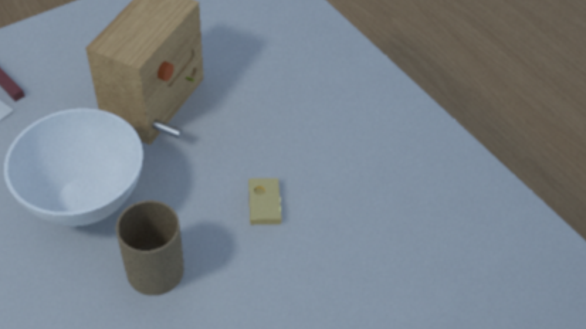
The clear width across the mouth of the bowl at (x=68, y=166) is 15.4 cm.
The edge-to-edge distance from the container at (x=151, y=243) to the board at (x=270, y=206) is 9.5 cm.
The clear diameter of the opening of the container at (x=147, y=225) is 6.4 cm.
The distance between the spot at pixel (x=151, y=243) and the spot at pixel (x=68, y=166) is 15.7 cm.
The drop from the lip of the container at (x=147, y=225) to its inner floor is 8.4 cm.
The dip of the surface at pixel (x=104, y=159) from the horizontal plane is 53°.
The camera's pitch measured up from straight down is 39°.
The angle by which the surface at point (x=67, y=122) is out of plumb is 15°.
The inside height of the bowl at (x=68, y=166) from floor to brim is 7.9 cm.
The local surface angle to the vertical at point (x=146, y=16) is 90°.
